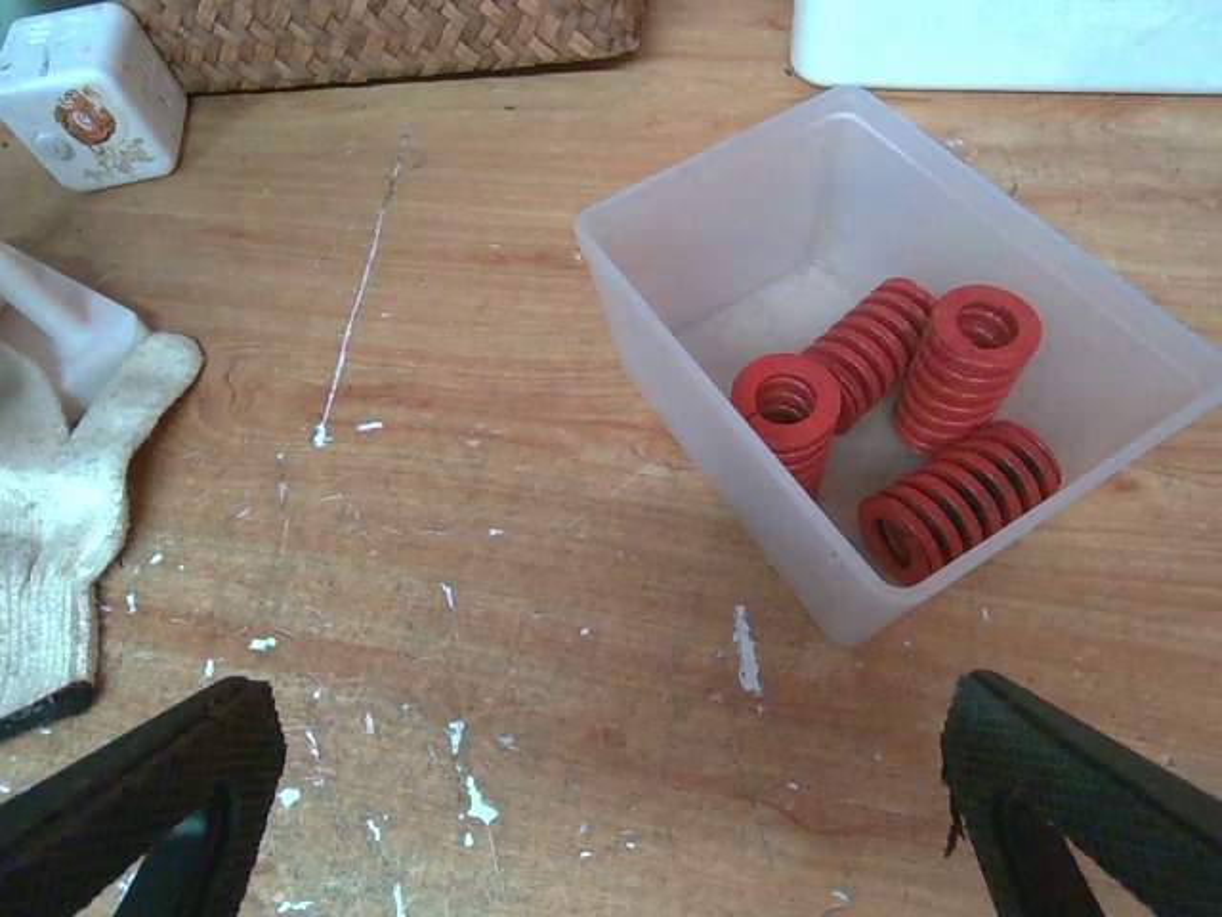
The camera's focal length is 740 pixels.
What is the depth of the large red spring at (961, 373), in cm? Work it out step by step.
Real size: about 5.6 cm
Opposite edges: (923, 451), (1003, 291)
Size in pixels = sqrt((1003 - 923)^2 + (451 - 291)^2) = 179 px
Depth = focal length * real size / size in pixels = 740 * 5.6 / 179 = 23.2 cm
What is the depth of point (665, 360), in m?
0.207
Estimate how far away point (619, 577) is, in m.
0.240
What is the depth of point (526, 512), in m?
0.255
